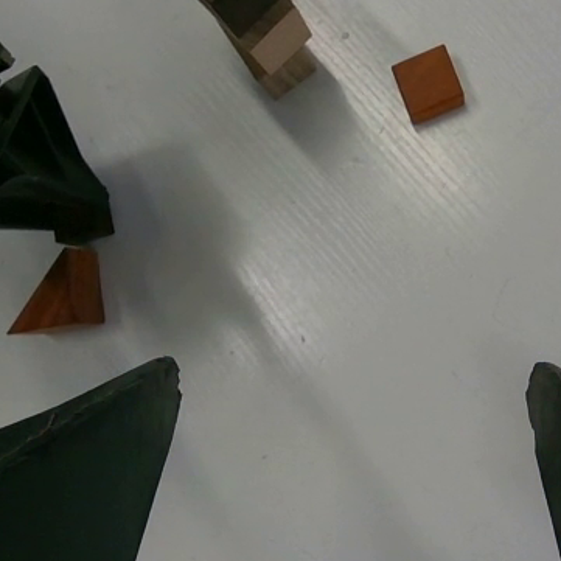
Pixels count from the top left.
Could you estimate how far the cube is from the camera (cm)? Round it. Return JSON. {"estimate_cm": 31}
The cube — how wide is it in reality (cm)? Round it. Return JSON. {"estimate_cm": 3}
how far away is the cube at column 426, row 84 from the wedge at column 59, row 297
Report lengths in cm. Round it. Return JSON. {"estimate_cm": 23}
